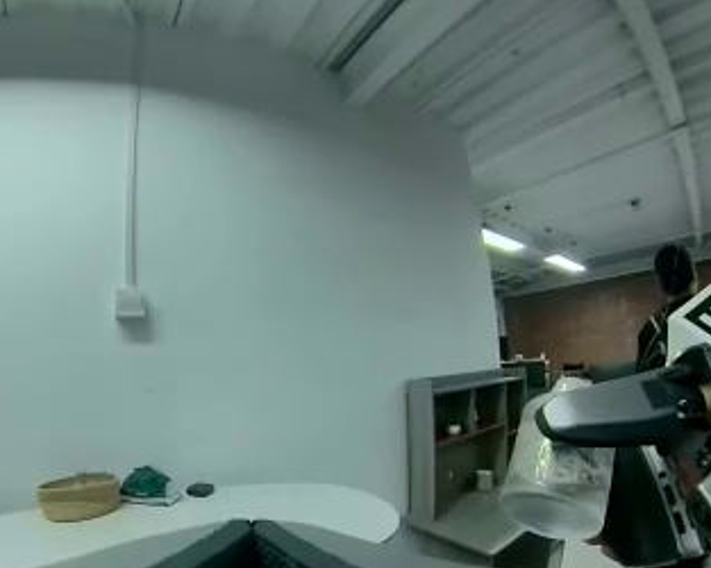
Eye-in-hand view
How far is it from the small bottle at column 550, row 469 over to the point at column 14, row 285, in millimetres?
1171 millimetres

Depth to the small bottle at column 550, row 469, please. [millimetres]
173 millimetres

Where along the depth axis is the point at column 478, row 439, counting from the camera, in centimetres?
168.3 centimetres

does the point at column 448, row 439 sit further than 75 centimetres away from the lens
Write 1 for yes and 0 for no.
1

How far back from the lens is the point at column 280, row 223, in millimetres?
1293 millimetres

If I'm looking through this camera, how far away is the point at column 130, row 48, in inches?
43.5 inches

